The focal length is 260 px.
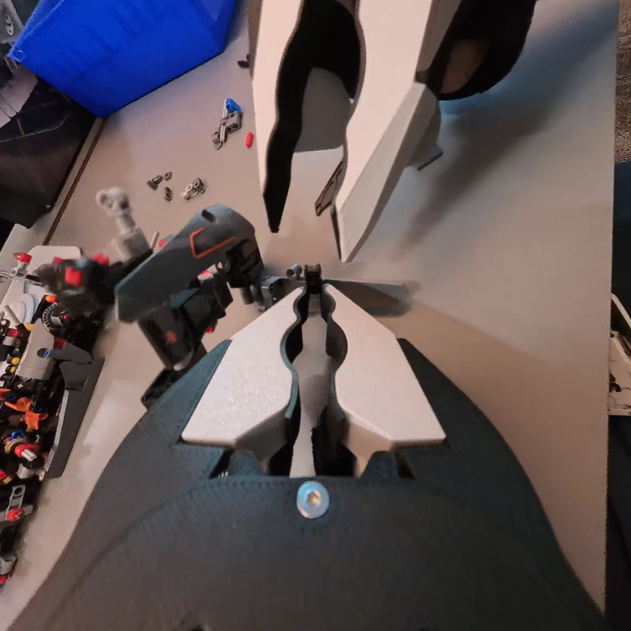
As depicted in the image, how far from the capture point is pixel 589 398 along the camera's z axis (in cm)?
10.5

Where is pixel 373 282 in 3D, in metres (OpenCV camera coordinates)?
(0.034, -0.020, 0.157)

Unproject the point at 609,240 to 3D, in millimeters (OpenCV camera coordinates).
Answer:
(130, -33, 117)

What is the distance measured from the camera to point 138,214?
297 millimetres

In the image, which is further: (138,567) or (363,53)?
(363,53)

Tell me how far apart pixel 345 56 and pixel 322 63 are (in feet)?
0.044

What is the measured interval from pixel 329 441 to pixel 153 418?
9.6cm

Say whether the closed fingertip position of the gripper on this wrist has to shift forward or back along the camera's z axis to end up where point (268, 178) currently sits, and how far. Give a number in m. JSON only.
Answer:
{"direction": "back", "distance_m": 0.024}

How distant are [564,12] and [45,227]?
2.001ft

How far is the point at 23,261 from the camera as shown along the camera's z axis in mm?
252

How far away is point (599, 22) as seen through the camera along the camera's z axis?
0.475 feet

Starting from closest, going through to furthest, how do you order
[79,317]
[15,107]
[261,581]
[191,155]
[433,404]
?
[261,581]
[433,404]
[79,317]
[191,155]
[15,107]

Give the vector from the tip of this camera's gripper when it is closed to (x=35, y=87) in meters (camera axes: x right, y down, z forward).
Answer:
(-0.405, -0.314, 0.231)

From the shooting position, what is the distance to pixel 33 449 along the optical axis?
218 mm

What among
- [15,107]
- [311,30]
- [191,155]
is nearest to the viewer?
[311,30]

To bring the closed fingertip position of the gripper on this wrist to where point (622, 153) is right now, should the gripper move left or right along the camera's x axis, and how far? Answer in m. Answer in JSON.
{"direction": "right", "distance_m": 0.885}

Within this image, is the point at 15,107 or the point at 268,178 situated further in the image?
the point at 15,107

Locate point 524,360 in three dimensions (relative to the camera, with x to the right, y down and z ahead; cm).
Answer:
(9.2, 2.0, 11.7)

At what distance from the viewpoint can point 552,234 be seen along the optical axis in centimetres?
12.6

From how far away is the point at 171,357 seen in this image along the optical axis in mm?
110

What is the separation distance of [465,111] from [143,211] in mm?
312

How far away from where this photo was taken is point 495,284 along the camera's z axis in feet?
0.428

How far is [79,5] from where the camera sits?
0.284 metres

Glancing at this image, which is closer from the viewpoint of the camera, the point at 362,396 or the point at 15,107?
the point at 362,396

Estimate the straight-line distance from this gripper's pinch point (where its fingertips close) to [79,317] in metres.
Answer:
0.235

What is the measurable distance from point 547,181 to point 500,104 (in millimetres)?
61
